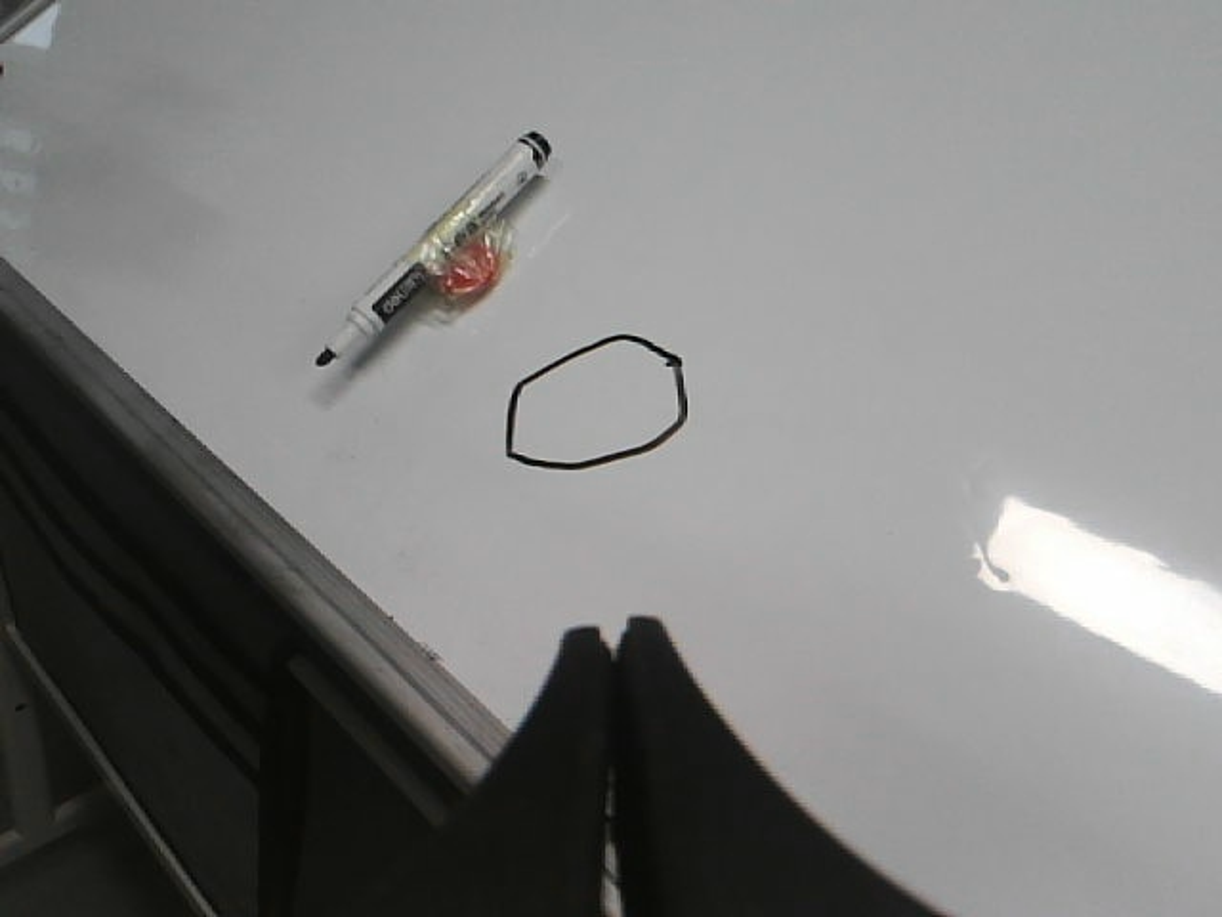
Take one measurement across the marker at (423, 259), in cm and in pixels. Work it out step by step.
Actual size ≈ 13.9 cm
Opposite edges: (318, 363), (545, 140)
Size in the image = sqrt((545 - 318)^2 + (363 - 140)^2) = 318 px
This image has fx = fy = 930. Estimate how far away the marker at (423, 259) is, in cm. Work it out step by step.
Distance = focal length * actual size / size in the image = 930 * 13.9 / 318 = 40.7 cm
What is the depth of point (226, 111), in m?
0.517
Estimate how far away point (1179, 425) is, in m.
0.299
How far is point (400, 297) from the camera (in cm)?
39.2
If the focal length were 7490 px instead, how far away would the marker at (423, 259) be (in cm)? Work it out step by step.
Distance = focal length * actual size / size in the image = 7490 * 13.9 / 318 = 327.4 cm
